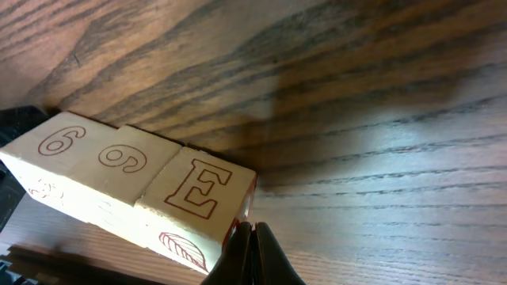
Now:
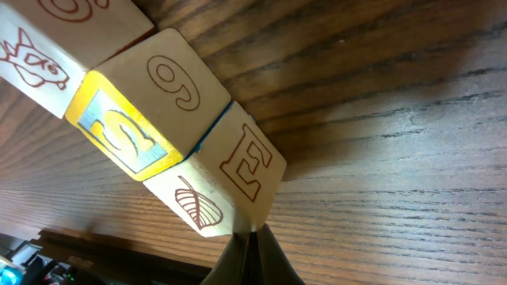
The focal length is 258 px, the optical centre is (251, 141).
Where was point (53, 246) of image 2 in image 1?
[23, 262]
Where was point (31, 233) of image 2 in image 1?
[2, 248]
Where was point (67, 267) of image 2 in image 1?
[35, 282]
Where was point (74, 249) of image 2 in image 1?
[42, 266]
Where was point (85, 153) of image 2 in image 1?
hidden
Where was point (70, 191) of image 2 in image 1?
[39, 218]
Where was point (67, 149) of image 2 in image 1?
hidden
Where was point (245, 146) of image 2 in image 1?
moved
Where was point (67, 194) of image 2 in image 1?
[37, 220]
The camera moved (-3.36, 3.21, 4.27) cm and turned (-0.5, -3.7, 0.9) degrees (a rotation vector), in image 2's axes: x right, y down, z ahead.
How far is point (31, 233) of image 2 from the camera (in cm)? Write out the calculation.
Match in image 1: (2, 248)
Lens distortion: small
Corrected for the turn = (2, 248) rotated by (0.5, 3.7, -0.9) degrees = (35, 243)
Parallax in y = 243 - 233 = 10 px
Pixels from centre = 243 - 141 = 102 px
Depth = (focal length * move down - pixels from centre * move ahead) / parallax = (258 * 3.21 - 102 * 4.27) / 10 = (828.18 - 435.54) / 10 = 392.64 / 10 = 39.3 cm
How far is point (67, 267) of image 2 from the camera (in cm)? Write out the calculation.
Match in image 1: (35, 282)
Lens distortion: small
Corrected for the turn = (35, 282) rotated by (0.5, 3.7, -0.9) degrees = (65, 275)
Parallax in y = 275 - 267 = 8 px, too small to triangulate
Estimated depth ≈ 26.7 cm
